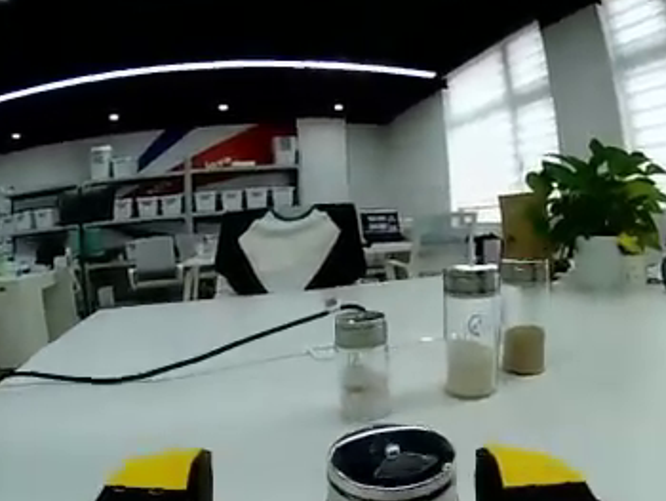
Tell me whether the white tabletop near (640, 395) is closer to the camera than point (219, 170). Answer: Yes
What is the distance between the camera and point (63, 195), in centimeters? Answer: ~317 centimeters
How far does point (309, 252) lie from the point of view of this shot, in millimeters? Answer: ~1231 millimeters
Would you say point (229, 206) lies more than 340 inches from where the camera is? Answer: No
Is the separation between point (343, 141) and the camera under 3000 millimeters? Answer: No
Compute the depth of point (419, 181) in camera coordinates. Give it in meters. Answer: ~4.93 meters
